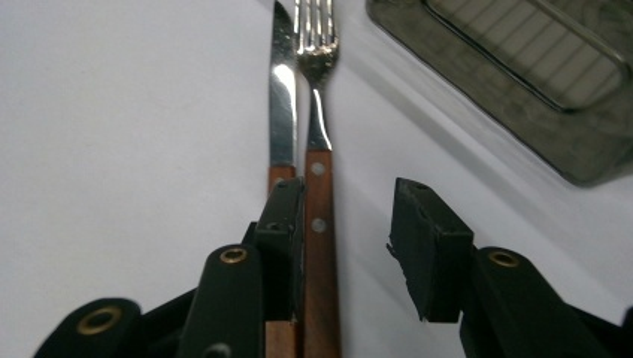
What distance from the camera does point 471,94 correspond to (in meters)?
0.16

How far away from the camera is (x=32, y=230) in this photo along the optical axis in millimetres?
160

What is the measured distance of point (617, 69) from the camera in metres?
0.17

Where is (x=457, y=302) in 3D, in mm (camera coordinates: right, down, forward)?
(32, 28, 72)

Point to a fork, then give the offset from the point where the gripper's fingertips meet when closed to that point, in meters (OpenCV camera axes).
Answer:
[321,185], offset (-0.006, -0.003, 0.041)

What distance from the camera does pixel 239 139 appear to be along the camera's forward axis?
16.8 centimetres

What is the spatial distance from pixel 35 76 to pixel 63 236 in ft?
0.33

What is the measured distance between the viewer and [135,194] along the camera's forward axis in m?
0.16

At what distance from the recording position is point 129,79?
0.18 m

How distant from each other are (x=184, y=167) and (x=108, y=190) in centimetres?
4.0

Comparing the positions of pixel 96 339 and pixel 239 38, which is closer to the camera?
pixel 96 339

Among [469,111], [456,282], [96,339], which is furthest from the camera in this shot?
[469,111]

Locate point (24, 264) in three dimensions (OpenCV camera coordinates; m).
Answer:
(-0.140, 0.041, 0.155)

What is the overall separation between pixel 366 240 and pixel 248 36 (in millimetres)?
132

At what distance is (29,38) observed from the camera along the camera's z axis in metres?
0.20

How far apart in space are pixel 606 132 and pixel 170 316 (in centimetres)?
15.7

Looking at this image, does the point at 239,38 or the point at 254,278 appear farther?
the point at 239,38

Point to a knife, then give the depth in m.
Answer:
(281, 112), 0.170 m

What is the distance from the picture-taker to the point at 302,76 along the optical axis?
0.583ft
